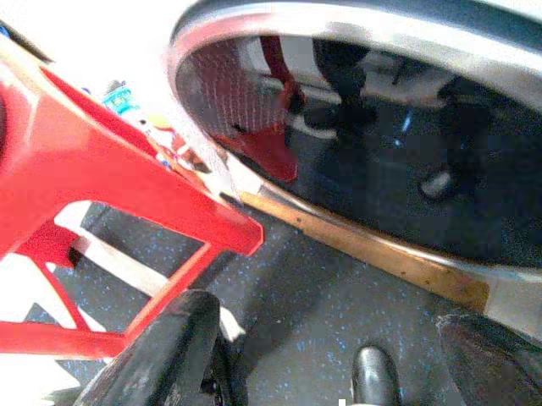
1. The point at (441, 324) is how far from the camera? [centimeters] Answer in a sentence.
From the lens, the point at (441, 324) is about 9.1 cm away.
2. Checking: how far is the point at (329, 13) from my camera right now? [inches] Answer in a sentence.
The z-distance from the camera to the point at (329, 13) is 6.9 in.
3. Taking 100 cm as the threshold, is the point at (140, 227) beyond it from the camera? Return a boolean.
false
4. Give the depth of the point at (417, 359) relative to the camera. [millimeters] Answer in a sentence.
The point at (417, 359) lies at roughly 539 mm from the camera.
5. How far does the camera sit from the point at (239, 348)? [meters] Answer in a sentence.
The range from the camera to the point at (239, 348) is 0.593 m.
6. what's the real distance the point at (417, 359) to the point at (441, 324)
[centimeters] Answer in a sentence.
The Euclidean distance from the point at (417, 359) to the point at (441, 324) measures 53.3 cm.
